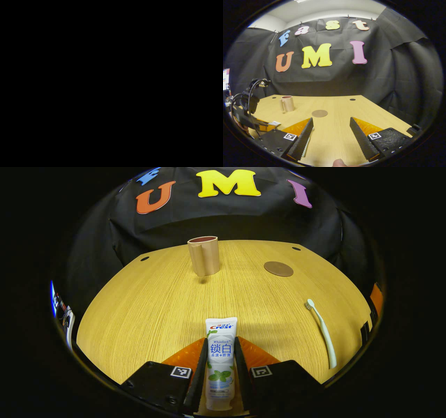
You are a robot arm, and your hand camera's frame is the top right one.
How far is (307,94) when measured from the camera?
81.4cm

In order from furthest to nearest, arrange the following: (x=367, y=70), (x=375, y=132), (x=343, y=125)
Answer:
(x=367, y=70) > (x=343, y=125) > (x=375, y=132)

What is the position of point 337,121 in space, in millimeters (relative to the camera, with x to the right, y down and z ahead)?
(17, 211, 325)

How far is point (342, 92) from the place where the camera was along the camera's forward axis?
0.790 metres

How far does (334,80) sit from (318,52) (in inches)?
16.58

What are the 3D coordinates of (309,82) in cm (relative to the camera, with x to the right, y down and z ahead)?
(-27.9, -1.1, 80.2)

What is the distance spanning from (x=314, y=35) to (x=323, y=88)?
0.813 m

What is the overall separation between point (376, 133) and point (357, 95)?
74.5cm

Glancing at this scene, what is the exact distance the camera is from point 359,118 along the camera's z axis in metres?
0.338

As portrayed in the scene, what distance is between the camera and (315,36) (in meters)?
0.785

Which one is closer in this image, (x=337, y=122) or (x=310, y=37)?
(x=337, y=122)

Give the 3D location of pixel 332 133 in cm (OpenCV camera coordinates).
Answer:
(-0.5, 22.3, 22.9)

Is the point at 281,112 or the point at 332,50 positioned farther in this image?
the point at 332,50

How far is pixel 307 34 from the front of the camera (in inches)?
31.09

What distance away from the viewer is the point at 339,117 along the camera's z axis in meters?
0.358

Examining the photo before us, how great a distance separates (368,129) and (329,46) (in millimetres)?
896

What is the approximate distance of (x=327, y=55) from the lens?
2.549ft

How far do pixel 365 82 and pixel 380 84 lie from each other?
17.8 cm

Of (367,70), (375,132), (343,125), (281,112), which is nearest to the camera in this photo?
(375,132)

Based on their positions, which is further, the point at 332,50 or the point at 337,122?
the point at 332,50

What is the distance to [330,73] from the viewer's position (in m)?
0.781

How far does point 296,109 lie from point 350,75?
61.2 centimetres

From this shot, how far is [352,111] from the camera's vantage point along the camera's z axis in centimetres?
42.4
